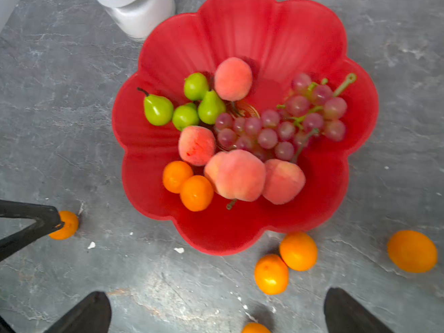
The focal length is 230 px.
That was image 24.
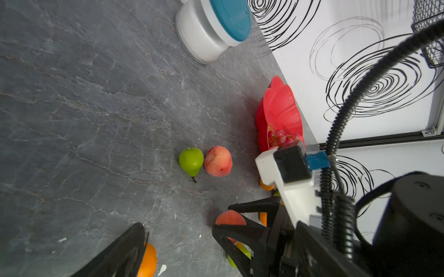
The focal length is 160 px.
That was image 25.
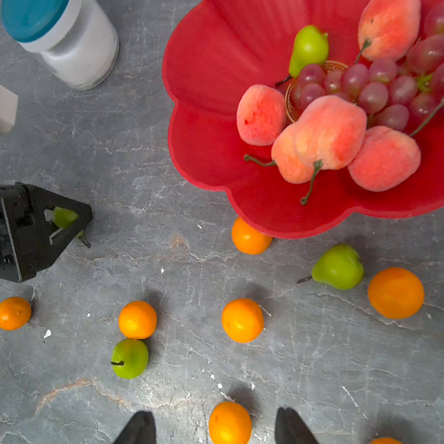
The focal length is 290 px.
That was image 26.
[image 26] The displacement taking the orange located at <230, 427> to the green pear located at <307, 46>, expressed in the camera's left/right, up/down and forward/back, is 6.3 cm right, 27.1 cm up and 2.4 cm forward.
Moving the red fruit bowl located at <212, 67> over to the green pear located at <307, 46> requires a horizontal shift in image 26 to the right.
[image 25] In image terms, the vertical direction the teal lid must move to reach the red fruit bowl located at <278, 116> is down.
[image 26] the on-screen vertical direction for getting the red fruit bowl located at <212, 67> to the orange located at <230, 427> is down
